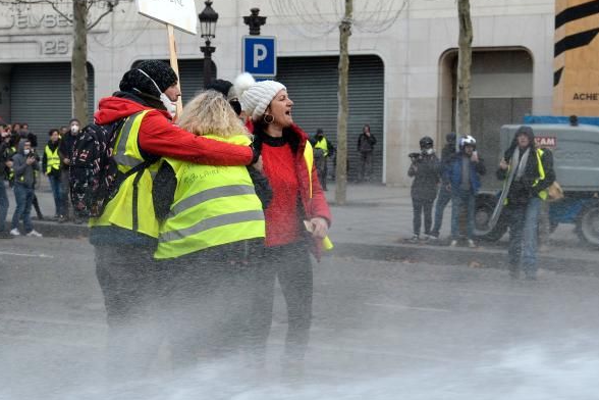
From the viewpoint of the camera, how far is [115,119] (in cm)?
502

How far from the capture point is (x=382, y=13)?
27826mm

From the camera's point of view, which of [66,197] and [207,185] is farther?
[66,197]

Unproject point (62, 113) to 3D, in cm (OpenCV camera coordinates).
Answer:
(-657, -239, 3292)

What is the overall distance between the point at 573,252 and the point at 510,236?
90.1 inches

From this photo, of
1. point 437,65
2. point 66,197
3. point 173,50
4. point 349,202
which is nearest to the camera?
point 173,50

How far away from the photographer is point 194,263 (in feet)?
16.4

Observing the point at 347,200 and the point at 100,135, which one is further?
the point at 347,200

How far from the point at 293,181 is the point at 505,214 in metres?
9.25

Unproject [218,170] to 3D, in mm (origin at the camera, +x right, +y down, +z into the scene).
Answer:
(-339, -121, 5007)

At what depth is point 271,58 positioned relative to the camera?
1484 centimetres

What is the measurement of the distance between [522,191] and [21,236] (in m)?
7.14

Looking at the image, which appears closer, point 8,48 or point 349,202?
point 349,202

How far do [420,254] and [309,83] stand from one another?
16694mm

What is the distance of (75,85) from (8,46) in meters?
14.4

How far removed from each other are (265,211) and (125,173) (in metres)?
0.93

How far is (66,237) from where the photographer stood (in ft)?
53.3

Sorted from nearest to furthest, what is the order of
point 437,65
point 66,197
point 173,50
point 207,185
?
point 207,185 < point 173,50 < point 66,197 < point 437,65

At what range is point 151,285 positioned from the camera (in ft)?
16.8

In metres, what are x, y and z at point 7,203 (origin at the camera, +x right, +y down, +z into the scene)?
(-3.88, 0.05, 15.75)

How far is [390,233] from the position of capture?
16.3 m

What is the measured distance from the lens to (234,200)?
503cm

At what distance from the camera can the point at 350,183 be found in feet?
95.3
